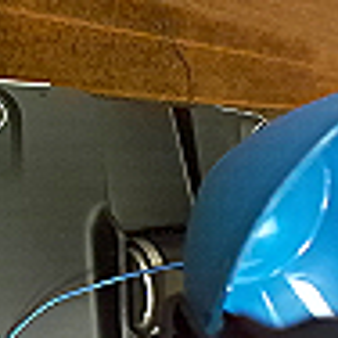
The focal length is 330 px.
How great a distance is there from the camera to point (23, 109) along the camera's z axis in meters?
0.470

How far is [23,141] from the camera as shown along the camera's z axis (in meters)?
0.464

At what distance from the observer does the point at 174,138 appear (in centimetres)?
63.8

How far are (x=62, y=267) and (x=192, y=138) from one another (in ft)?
1.128

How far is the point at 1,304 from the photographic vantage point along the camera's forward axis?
38.0 centimetres

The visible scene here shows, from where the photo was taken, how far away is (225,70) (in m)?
1.083

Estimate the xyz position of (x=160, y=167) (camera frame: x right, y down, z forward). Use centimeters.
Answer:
(-1.7, -0.3, 59.2)

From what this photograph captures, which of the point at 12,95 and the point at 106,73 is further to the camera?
the point at 106,73

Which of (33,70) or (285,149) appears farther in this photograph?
(33,70)

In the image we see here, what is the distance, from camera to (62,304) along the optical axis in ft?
1.332

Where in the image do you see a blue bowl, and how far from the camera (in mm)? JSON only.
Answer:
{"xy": [336, 217], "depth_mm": 195}

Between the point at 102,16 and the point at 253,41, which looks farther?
the point at 253,41

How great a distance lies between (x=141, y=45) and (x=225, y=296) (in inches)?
33.72

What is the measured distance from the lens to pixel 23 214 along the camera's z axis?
416 mm

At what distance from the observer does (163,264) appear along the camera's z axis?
42.0cm

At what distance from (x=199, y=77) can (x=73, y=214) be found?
69.2 cm

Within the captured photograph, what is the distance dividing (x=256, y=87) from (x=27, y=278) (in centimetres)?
101.7

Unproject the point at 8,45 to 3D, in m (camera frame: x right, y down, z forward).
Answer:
(-0.367, -0.286, 0.713)
